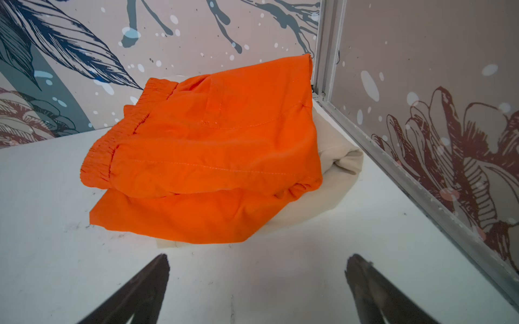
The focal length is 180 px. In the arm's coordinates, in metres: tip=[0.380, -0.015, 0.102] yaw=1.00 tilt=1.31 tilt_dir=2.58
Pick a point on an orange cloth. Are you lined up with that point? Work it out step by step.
Orange cloth: at (208, 157)
Where the gripper would land if lowered straight down: (264, 309)
Error right in the picture ≈ -0.046 m
Error up in the picture ≈ 0.093 m
Picture right, in the arm's axes = (cos(yaw), sin(yaw)) = (cos(1.00), sin(1.00)) = (0.540, 0.841)
Picture up, in the arm's axes = (-sin(yaw), cos(yaw)) = (-0.841, 0.540)
Move = error right × picture right + error up × picture up = -0.046 × (0.540, 0.841) + 0.093 × (-0.841, 0.540) = (-0.103, 0.012) m
Target = tip + move = (0.380, -0.015) + (-0.103, 0.012) = (0.277, -0.003) m
Length of the move = √((-0.103)² + 0.012²) = 0.104 m
Lined up (within 0.02 m)? 0.104 ≥ 0.02, so no
